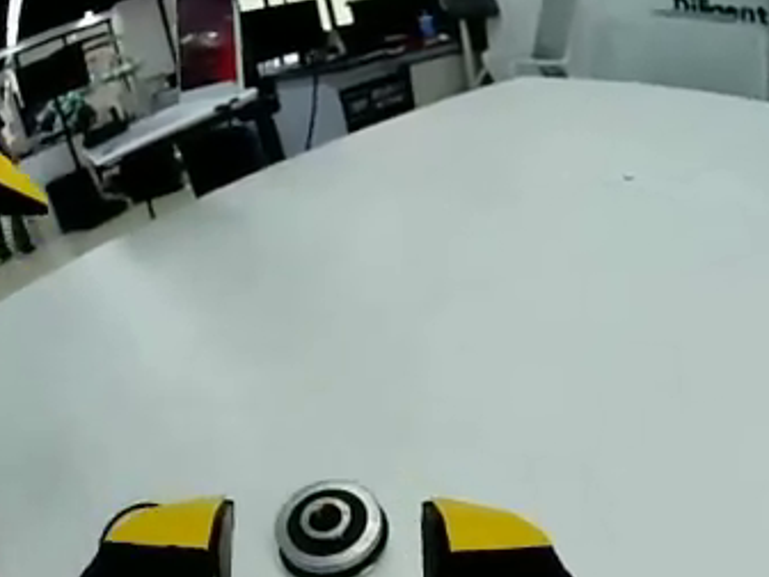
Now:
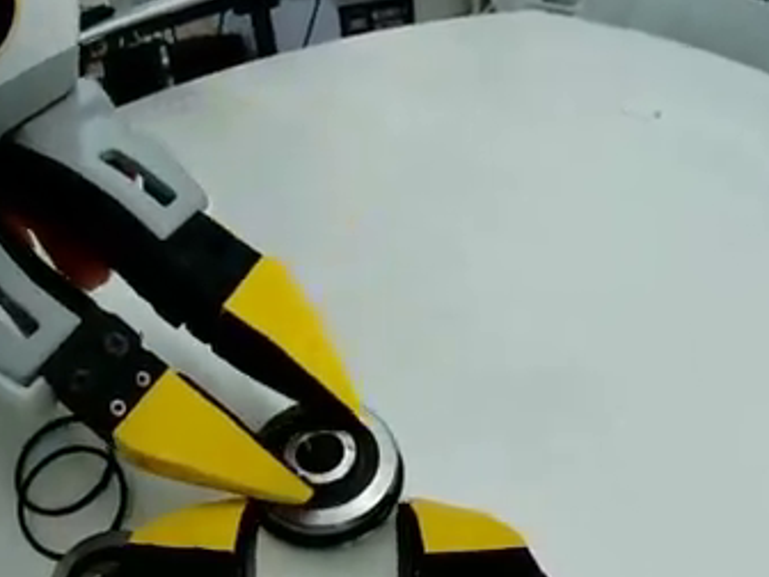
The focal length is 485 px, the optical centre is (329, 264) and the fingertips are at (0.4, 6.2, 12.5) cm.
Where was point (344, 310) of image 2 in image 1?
[356, 402]
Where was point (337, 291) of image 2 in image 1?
[355, 384]
